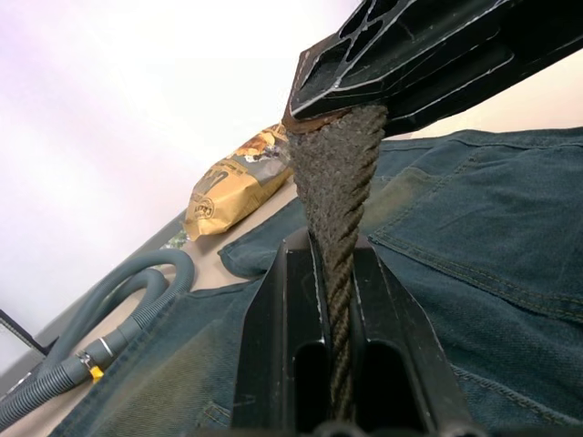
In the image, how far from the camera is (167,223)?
0.690m

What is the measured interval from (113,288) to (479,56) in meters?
0.510

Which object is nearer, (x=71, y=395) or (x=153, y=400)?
(x=153, y=400)

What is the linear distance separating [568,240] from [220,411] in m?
0.232

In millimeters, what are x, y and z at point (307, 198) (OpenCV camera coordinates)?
(4, -5, 80)

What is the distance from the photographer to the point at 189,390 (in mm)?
257

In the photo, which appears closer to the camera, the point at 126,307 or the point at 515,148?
the point at 515,148

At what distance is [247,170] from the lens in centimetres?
52.2

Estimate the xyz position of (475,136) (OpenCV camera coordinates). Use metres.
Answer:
(0.189, -0.086, 0.367)

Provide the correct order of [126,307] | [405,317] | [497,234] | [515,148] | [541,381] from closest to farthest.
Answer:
[405,317] < [541,381] < [497,234] < [515,148] < [126,307]

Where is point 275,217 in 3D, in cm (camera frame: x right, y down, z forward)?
(-2.0, -0.3, 45.5)

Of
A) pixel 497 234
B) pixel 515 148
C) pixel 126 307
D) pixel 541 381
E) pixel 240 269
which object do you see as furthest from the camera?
pixel 126 307

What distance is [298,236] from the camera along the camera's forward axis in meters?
0.079

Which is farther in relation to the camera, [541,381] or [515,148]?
[515,148]

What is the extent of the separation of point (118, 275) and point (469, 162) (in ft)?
1.455

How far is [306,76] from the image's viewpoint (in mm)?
92

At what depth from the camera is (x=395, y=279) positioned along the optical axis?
6.7 cm

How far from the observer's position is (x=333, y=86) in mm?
76

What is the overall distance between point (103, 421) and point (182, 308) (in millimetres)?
122

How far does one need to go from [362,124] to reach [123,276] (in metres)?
0.483

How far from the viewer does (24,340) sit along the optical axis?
1.762 ft

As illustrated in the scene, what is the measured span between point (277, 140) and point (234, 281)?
25.1 cm

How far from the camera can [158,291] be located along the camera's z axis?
1.461 ft
